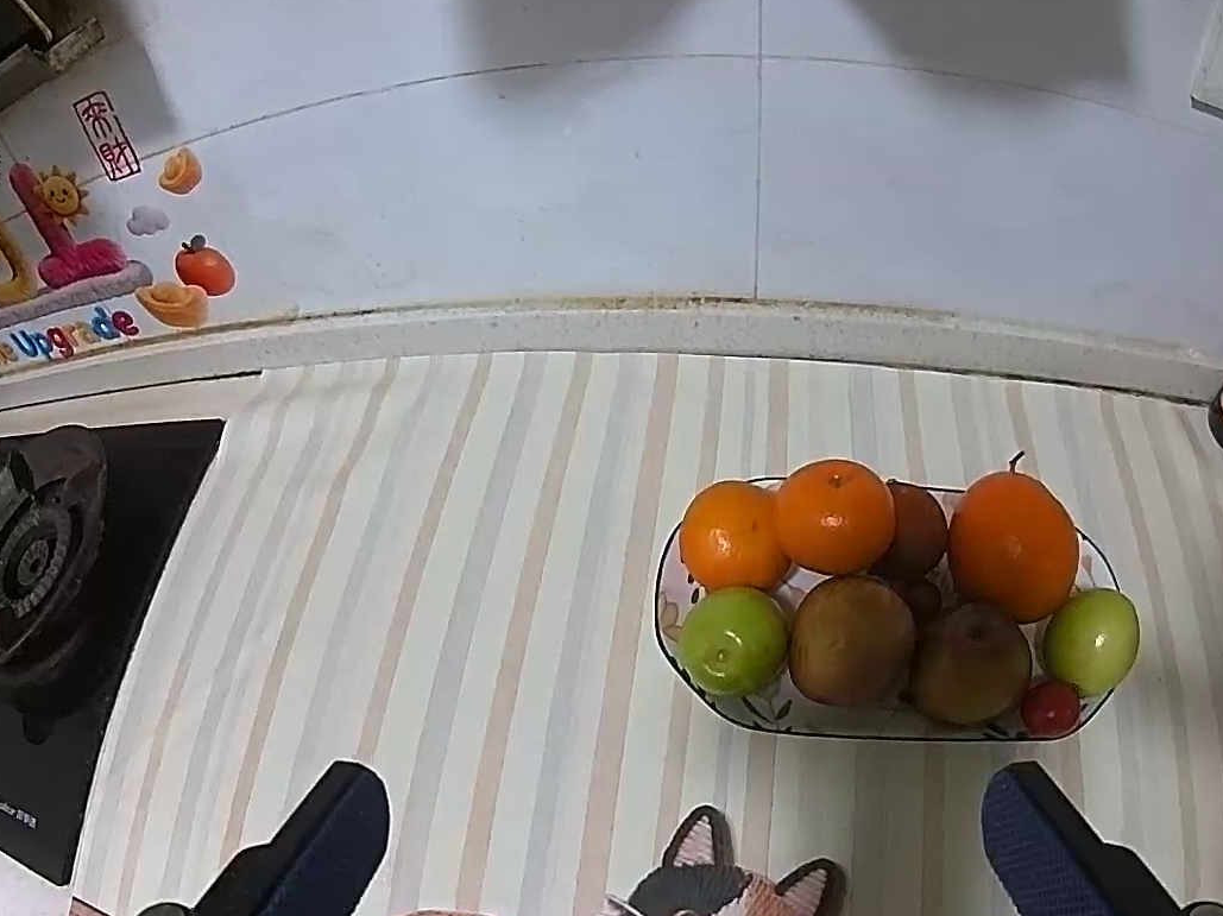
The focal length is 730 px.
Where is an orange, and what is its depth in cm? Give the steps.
Position in the image: (831, 511)
Edge pixels: (776, 516), (895, 516)
Apparent size = 895 − 776 = 119 px
Physical size ≈ 5.9 cm
Depth = focal length × physical size / apparent size = 730 × 5.9 / 119 = 36.2 cm
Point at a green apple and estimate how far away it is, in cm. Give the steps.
Position in the image: (732, 645)
Edge pixels: (679, 641), (787, 641)
Apparent size = 787 − 679 = 108 px
Physical size ≈ 5.2 cm
Depth = focal length × physical size / apparent size = 730 × 5.2 / 108 = 35.1 cm
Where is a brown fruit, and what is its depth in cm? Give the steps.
Position in the image: (851, 645)
Edge pixels: (847, 705), (858, 576)
Apparent size = √((858 − 847)² + (705 − 576)²) = 129 px
Physical size ≈ 6.2 cm
Depth = focal length × physical size / apparent size = 730 × 6.2 / 129 = 35.1 cm
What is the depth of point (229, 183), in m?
0.399
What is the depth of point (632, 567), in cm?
43.4
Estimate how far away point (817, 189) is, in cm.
40.5
